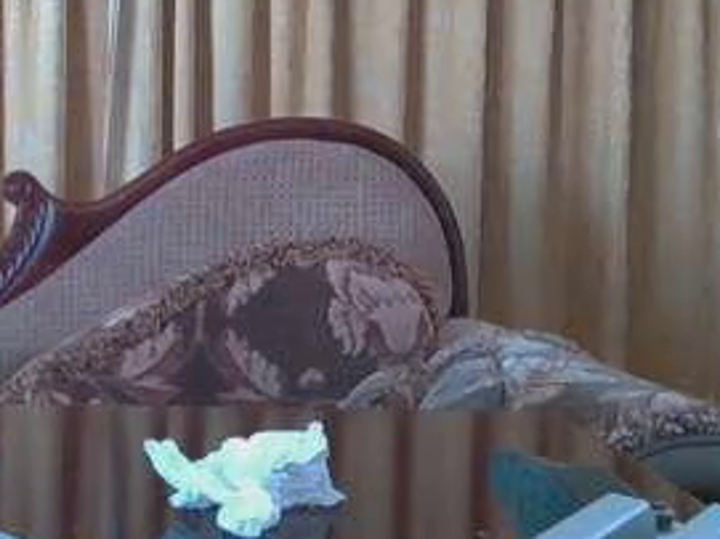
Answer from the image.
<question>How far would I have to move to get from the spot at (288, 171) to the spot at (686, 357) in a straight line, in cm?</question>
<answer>approx. 125.6 centimeters</answer>
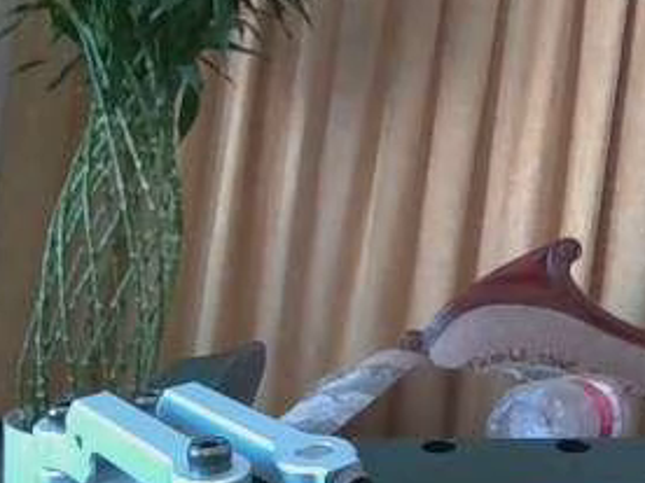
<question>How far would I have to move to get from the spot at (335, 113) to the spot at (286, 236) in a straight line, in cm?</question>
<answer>approx. 38.7 centimeters</answer>
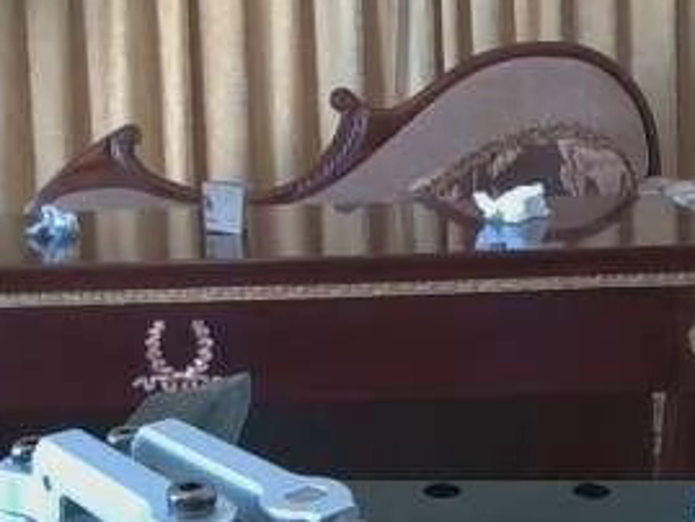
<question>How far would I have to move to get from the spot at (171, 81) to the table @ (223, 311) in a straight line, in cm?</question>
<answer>approx. 220.3 centimeters</answer>
